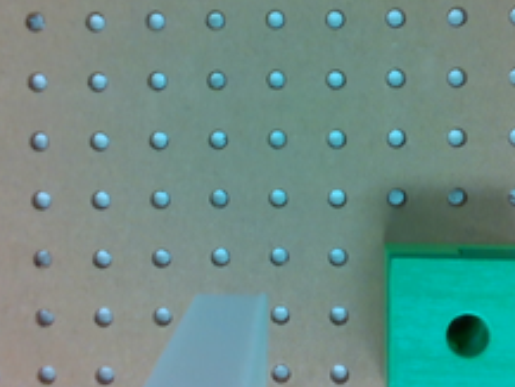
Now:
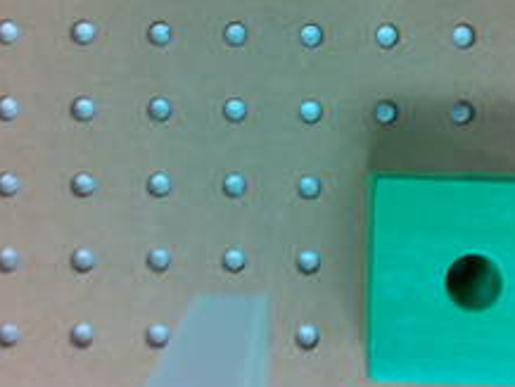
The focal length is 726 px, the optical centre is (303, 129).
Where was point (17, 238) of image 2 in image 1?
[113, 300]
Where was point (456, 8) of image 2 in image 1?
[450, 116]
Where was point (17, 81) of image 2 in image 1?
[111, 180]
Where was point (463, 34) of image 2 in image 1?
[457, 135]
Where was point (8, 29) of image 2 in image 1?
[103, 140]
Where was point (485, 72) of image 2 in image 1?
[474, 165]
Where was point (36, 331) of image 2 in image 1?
[129, 372]
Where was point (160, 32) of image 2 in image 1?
[220, 138]
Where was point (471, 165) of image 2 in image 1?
[465, 238]
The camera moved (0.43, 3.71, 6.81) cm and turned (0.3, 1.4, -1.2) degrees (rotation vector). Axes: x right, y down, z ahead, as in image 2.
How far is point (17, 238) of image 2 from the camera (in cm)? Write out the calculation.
Match in image 1: (113, 300)
Lens distortion: small
With the camera's turn undone = (113, 300) rotated by (-0.3, -1.4, 1.2) degrees = (90, 301)
Parallax in x = 90 - 17 = 73 px
Pixels from centre = 90 - 303 = -213 px
Depth = (focal length × move right - pixels from centre × move ahead) / parallax = (726 × 0.43 - (-213) × 6.81) / 73 = (312.18 - (-1450.53)) / 73 = 1762.71 / 73 = 24.1 cm
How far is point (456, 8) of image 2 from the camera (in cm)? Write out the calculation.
Match in image 1: (450, 116)
Lens distortion: small
With the camera's turn undone = (450, 116) rotated by (-0.3, -1.4, 1.2) degrees = (432, 123)
Parallax in y = 123 - 8 = 115 px
Pixels from centre = 123 - 129 = -6 px
Depth = (focal length × move down - pixels from centre × move ahead) / parallax = (726 × 3.71 - (-6) × 6.81) / 115 = (2693.46 - (-40.86)) / 115 = 2734.32 / 115 = 23.8 cm
